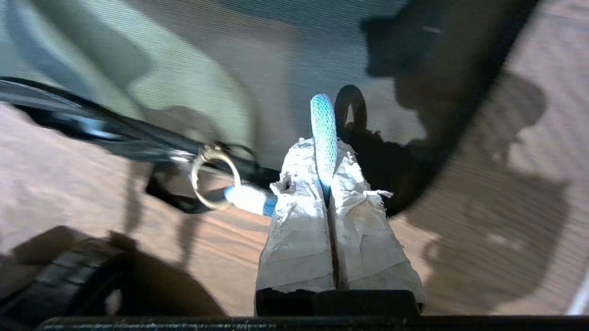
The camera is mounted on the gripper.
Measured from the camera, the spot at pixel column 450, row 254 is 13.6 inches away.
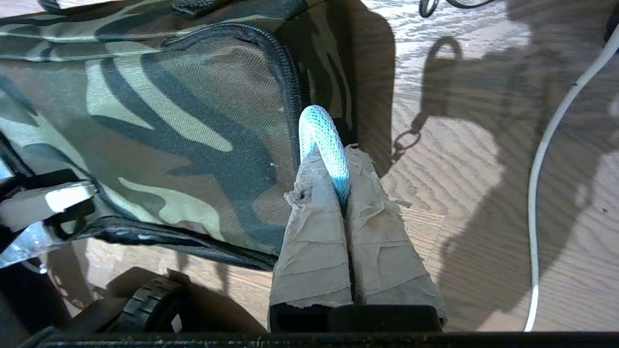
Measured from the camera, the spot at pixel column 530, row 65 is 11.0 inches away.
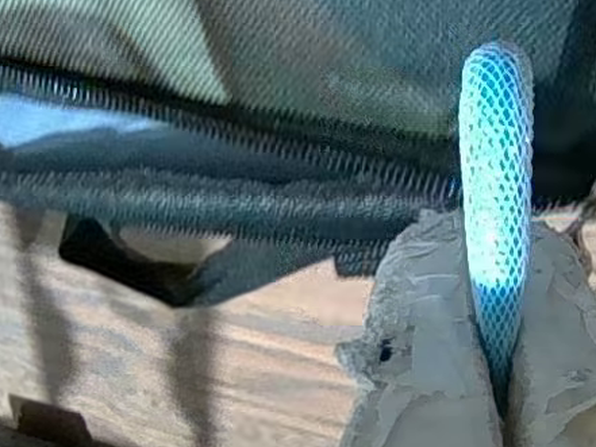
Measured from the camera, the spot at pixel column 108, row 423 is 21.4 inches away.
